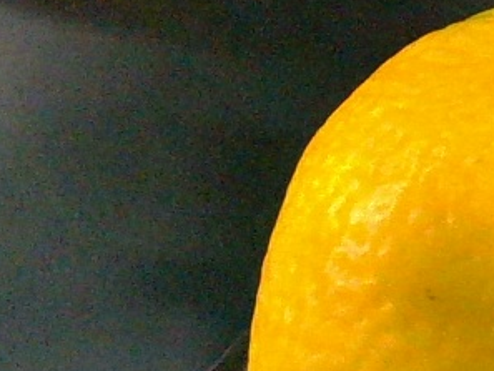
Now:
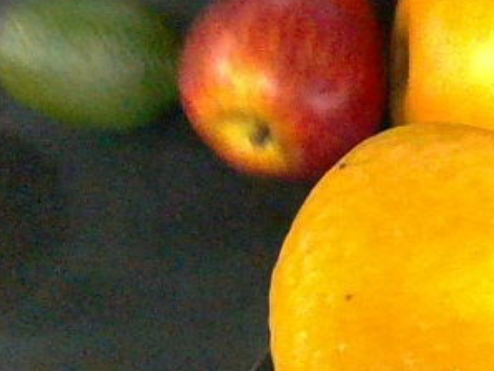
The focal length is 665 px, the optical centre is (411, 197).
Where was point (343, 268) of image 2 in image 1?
moved
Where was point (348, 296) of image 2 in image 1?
moved
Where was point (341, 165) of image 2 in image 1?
moved
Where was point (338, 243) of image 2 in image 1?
moved
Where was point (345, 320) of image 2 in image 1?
moved
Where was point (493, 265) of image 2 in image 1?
moved
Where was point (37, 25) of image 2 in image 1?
out of view
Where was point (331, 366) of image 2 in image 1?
moved
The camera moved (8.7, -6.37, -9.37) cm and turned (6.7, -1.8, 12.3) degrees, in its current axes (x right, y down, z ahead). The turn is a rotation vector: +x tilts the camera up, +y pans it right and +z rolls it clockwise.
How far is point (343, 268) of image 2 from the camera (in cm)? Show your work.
Same point in image 1: it moved, so can't triangulate
Depth ~ 7.5 cm
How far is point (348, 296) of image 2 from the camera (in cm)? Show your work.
Same point in image 1: it moved, so can't triangulate
Depth ~ 7.3 cm
